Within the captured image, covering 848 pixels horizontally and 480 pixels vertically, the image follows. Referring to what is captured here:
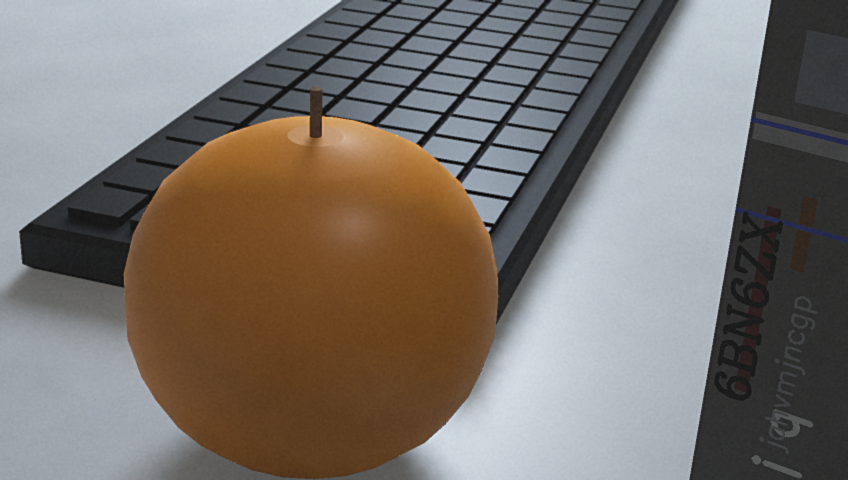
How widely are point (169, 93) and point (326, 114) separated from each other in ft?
0.282

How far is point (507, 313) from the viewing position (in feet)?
1.185

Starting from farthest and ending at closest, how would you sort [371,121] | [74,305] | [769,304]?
[371,121] → [74,305] → [769,304]

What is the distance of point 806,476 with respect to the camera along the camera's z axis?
251 mm

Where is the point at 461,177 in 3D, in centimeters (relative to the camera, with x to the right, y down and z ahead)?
(1.1, -1.9, 40.6)

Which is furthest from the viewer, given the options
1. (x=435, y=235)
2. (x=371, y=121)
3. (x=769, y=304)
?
(x=371, y=121)

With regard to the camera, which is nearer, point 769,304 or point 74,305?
point 769,304

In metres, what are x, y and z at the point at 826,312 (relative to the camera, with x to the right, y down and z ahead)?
(0.071, 0.013, 0.237)

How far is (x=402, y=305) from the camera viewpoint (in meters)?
0.255

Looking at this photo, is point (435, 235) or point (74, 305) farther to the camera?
point (74, 305)

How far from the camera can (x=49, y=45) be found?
53.8cm

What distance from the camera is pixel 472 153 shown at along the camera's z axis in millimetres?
416

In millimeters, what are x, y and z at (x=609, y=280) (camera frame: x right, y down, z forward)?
(53, 12, 381)

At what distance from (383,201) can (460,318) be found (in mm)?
28

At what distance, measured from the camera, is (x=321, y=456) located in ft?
0.868

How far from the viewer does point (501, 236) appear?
371mm

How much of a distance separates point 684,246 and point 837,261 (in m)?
0.172

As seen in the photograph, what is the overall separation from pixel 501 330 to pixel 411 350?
3.88 inches

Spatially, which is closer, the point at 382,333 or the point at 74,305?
the point at 382,333

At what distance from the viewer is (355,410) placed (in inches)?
10.12

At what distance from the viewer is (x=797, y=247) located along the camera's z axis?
23.5cm

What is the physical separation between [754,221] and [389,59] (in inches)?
10.68
